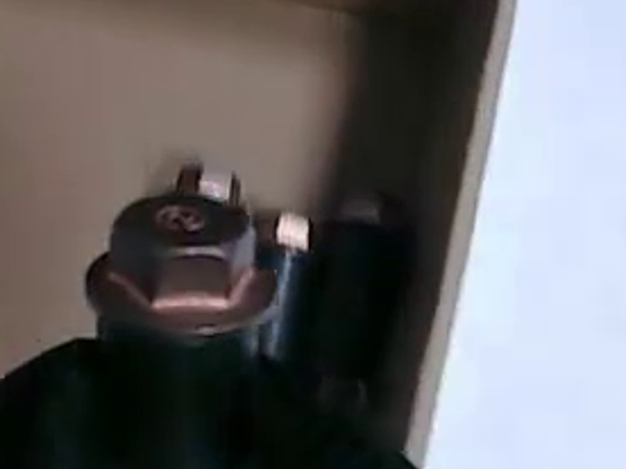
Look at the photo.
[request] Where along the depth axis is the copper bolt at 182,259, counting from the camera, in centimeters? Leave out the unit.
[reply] 11.9
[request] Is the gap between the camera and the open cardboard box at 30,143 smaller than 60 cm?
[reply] yes
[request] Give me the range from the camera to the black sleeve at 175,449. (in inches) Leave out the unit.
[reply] 5.0
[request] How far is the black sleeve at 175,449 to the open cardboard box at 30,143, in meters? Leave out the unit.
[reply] 0.162
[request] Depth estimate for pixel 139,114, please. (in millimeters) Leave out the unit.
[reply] 275
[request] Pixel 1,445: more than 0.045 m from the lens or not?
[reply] yes
